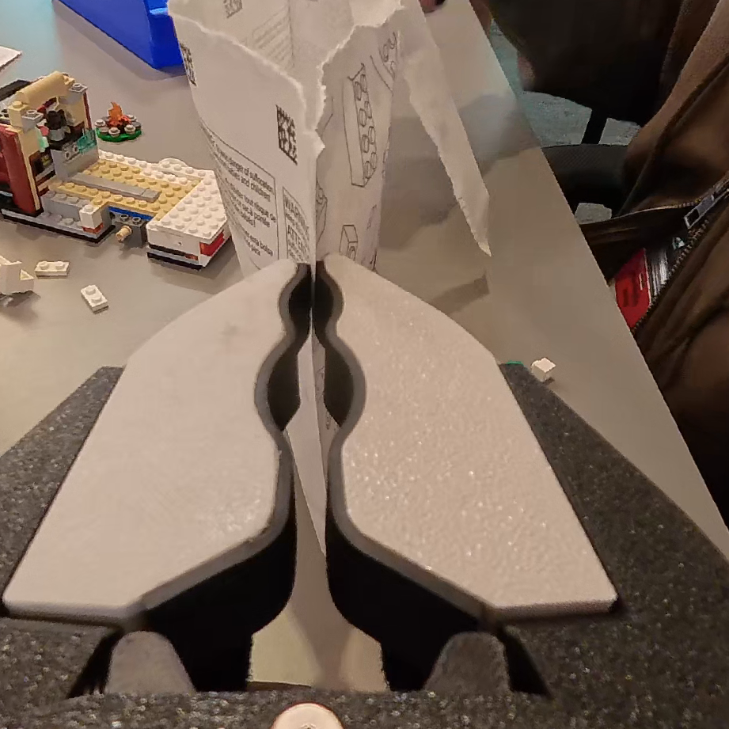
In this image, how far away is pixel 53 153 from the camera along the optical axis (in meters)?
0.34

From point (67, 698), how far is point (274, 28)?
6.15 inches

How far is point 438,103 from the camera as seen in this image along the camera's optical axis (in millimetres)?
228

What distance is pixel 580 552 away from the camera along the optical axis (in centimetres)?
7.3

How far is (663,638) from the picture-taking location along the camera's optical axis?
6.6 cm

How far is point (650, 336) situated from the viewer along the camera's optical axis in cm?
37.0

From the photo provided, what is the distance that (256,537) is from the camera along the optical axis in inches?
2.82

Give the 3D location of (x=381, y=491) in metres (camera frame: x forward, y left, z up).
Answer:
(0.077, -0.001, -0.014)

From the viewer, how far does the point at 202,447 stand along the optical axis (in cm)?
8.1

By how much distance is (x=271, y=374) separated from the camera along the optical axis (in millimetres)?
94

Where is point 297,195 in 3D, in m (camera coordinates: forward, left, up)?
(0.128, 0.015, 0.036)

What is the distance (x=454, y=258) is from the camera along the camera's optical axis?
370 millimetres

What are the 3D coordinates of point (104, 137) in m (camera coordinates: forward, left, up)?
(0.429, 0.189, 0.165)
